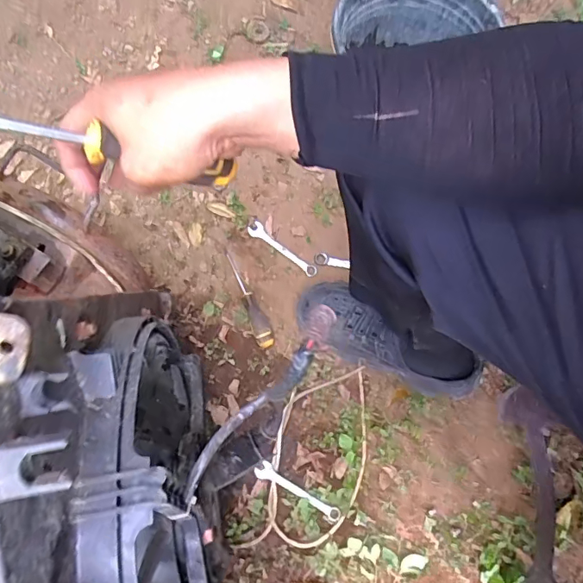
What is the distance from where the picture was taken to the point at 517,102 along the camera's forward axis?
0.27 metres

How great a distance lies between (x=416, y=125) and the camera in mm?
288

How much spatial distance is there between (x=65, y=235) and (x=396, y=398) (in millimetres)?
535

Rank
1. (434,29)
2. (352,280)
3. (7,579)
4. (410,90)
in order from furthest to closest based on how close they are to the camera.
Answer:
(434,29), (352,280), (410,90), (7,579)

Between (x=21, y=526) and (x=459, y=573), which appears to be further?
(x=459, y=573)

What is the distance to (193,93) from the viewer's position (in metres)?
0.28

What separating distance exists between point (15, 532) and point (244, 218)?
664 mm

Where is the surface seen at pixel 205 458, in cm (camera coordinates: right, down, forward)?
(-6.7, 13.0, 37.8)

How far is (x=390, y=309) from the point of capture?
2.106 ft

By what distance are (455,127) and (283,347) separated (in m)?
0.56

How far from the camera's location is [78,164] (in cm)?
33.8

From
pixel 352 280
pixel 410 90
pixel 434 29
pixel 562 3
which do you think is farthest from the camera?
pixel 562 3

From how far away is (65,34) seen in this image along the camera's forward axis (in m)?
0.91

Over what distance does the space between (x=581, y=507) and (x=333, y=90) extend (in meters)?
0.74

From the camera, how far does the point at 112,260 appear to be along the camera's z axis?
1.900 feet

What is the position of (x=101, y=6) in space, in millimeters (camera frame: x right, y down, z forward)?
(-363, -545, 929)

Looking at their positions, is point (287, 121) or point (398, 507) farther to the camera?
point (398, 507)

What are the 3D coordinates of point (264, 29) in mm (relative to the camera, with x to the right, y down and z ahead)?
(-53, -507, 941)

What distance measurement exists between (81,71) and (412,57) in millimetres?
823

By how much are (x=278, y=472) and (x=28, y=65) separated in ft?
2.78

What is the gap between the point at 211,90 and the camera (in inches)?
11.19

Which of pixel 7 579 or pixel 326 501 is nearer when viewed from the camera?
pixel 7 579

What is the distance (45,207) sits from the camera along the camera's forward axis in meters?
0.55
